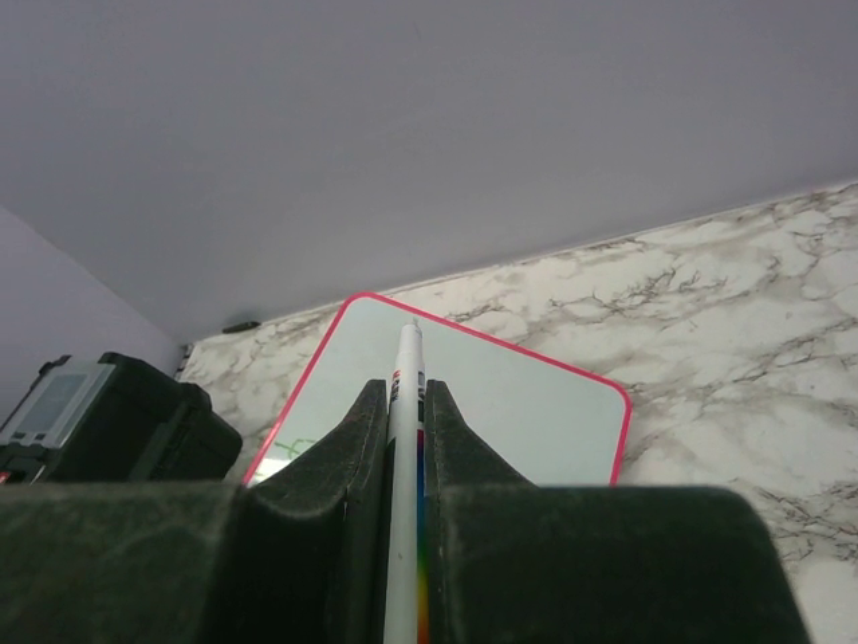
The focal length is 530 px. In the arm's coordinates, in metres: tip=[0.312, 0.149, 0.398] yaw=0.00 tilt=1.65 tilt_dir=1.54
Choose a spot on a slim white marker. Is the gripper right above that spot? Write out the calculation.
Slim white marker: pixel (409, 352)
Spot straight below the gripper: (411, 394)
Error right in the picture: about -0.004 m
Error up in the picture: about 0.022 m
Picture right, in the arm's axes = (cos(yaw), sin(yaw)) = (cos(0.00), sin(0.00)) = (1.000, 0.000)
Picture up, in the arm's axes = (-sin(yaw), cos(yaw)) = (0.000, 1.000)
Move = error right * picture right + error up * picture up = -0.004 * (1.000, 0.000) + 0.022 * (0.000, 1.000) = (-0.004, 0.022) m
Goal = tip + move = (0.312, 0.149) + (-0.004, 0.022) = (0.308, 0.171) m
Distance to move = sqrt((-0.004)^2 + 0.022^2) = 0.022 m
Lined up (within 0.02 m)? 0.022 >= 0.02, so no
